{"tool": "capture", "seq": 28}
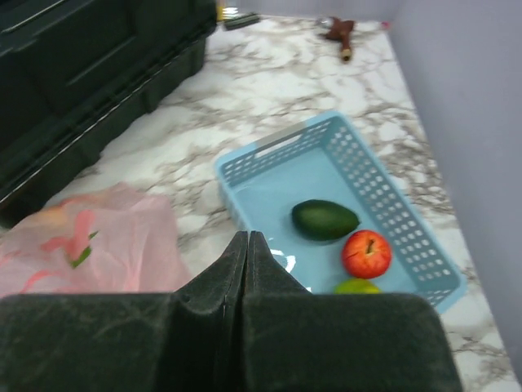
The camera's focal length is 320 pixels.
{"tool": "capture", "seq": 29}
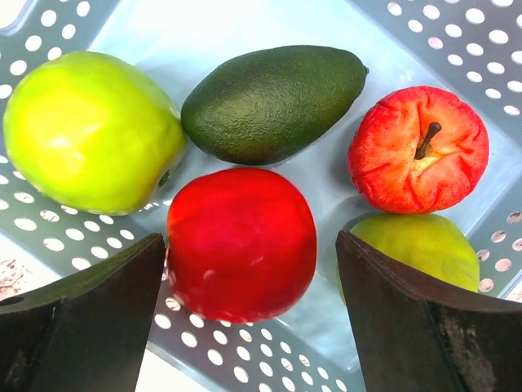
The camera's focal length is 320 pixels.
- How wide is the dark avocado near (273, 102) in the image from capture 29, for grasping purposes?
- Roughly 5.6 cm.
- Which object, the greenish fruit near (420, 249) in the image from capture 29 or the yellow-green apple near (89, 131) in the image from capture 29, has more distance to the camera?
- The greenish fruit sits farther back.
